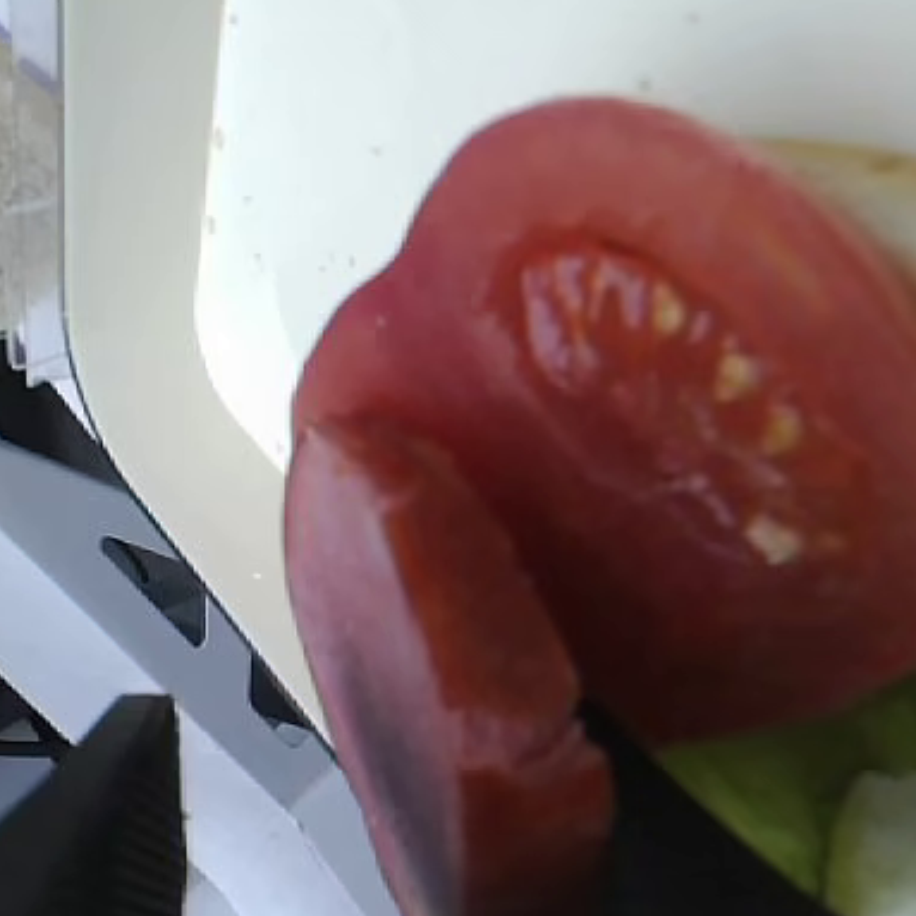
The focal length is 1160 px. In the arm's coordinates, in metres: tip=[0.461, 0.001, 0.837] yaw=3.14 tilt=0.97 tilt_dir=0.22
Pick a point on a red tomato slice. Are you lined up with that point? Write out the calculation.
Red tomato slice: pixel (713, 455)
Where the gripper would land if lowered straight down: (726, 591)
Error right in the image: about 0.015 m
Error up in the image: about 0.039 m
Image right, in the arm's axes = (cos(yaw), sin(yaw)) = (cos(3.14), sin(3.14)) = (-1.000, 0.002)
Image up, in the arm's axes = (-sin(yaw), cos(yaw)) = (-0.002, -1.000)
Move = error right * image right + error up * image up = 0.015 * (-1.000, 0.002) + 0.039 * (-0.002, -1.000) = (-0.015, -0.039) m
Goal = tip + move = (0.461, 0.001) + (-0.015, -0.039) = (0.446, -0.038) m
Length of the move = sqrt((-0.015)^2 + (-0.039)^2) = 0.042 m
Lined up (within 0.02 m)? 0.042 >= 0.02, so no
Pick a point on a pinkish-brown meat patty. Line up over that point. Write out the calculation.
Pinkish-brown meat patty: pixel (441, 716)
Where the gripper would land if lowered straight down: (726, 591)
Error right in the image: about 0.017 m (measured parallel to the ground, though from here the point appears left of the landing spot)
Error up in the image: about 0.027 m (measured parallel to the ground, though from here the point appears below the landing spot)
Image right, in the arm's axes = (cos(yaw), sin(yaw)) = (cos(3.14), sin(3.14)) = (-1.000, 0.002)
Image up, in the arm's axes = (-sin(yaw), cos(yaw)) = (-0.002, -1.000)
Move = error right * image right + error up * image up = 0.017 * (-1.000, 0.002) + 0.027 * (-0.002, -1.000) = (-0.017, -0.027) m
Goal = tip + move = (0.461, 0.001) + (-0.017, -0.027) = (0.444, -0.026) m
Length of the move = sqrt((-0.017)^2 + (-0.027)^2) = 0.032 m
Lined up before moving (within 0.02 m)? 0.032 >= 0.02, so no
